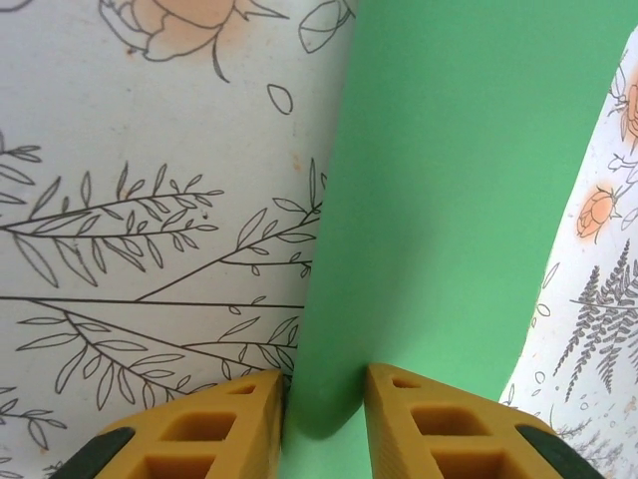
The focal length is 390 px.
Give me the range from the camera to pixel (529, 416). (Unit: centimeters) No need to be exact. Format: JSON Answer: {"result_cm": 7}
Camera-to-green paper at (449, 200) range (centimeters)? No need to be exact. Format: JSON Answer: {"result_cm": 9}
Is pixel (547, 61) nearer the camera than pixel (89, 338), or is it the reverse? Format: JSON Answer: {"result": "pixel (89, 338)"}
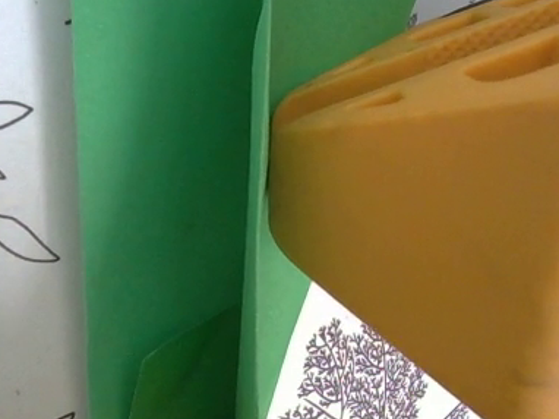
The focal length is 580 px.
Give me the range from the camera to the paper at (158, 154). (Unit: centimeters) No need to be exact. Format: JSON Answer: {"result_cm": 8}
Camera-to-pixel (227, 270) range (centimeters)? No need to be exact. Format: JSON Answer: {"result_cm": 9}
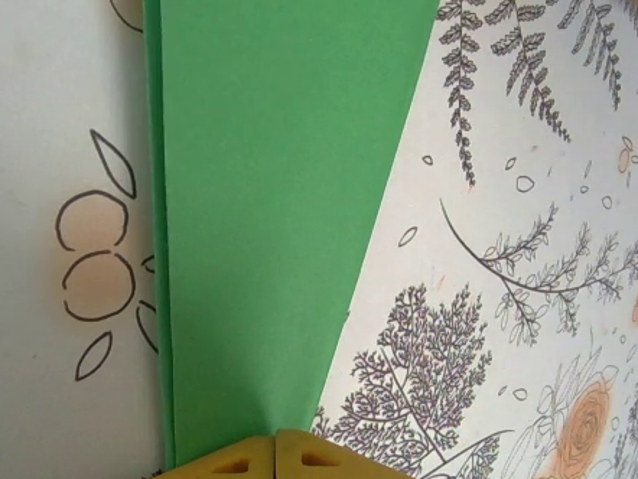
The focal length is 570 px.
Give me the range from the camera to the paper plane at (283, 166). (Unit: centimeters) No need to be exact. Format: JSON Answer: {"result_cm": 8}
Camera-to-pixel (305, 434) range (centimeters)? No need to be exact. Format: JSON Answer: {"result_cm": 9}
